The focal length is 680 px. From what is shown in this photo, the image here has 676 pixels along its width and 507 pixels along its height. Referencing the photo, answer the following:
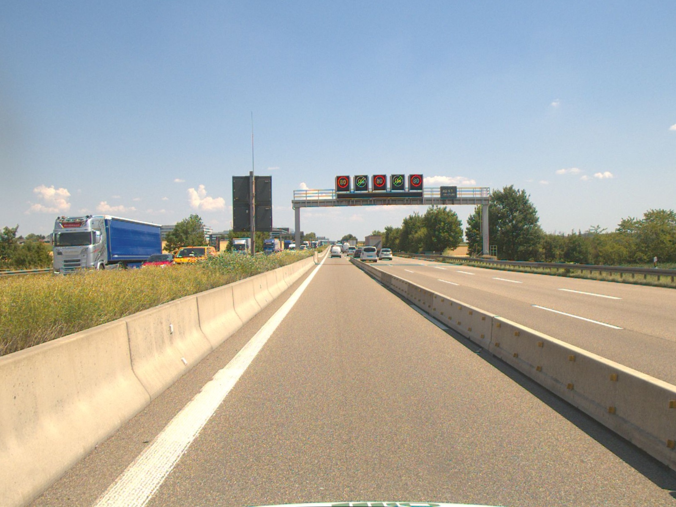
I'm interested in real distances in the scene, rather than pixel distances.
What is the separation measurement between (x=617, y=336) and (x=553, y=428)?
710 cm

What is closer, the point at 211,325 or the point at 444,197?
the point at 211,325

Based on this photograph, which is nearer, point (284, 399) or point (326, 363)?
point (284, 399)

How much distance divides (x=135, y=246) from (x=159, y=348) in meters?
43.5

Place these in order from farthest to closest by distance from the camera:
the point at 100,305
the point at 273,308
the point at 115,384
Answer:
1. the point at 273,308
2. the point at 100,305
3. the point at 115,384

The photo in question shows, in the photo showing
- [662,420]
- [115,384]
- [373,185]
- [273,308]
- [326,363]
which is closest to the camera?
[662,420]

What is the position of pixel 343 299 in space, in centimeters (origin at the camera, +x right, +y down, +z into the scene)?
(16, 140, 2163)

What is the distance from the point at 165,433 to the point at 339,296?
17443 millimetres

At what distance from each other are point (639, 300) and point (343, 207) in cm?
5058

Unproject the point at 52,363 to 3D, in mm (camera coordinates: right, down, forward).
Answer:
(-2060, 755, 4960)

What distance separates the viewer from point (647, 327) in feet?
46.0

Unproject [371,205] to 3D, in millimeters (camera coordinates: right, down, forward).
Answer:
(3487, -4756, 71479)

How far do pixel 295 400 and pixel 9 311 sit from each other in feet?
9.21

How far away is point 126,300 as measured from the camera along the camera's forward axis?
7.97 meters

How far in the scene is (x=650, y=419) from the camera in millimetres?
5274

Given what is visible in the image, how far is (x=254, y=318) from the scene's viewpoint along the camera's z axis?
50.8 ft

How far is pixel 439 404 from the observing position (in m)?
6.91

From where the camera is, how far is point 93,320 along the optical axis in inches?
268

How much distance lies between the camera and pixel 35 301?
6835mm

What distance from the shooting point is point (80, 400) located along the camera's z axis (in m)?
5.44

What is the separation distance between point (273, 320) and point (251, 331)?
1.95 m

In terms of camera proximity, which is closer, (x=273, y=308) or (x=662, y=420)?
(x=662, y=420)

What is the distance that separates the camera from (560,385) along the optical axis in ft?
24.0
